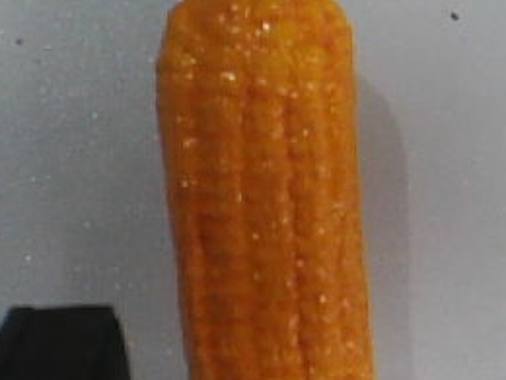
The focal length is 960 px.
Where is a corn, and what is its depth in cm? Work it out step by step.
Pixel: (257, 55)
Edges: (181, 286), (364, 274)
Apparent span = √((364 − 181)² + (286 − 274)²) = 183 px
Real span ≈ 3.9 cm
Depth = focal length × real span ÷ apparent span = 960 × 3.9 ÷ 183 = 20.5 cm
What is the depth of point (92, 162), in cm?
24.4
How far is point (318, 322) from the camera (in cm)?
19.8
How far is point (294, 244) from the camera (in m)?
0.20
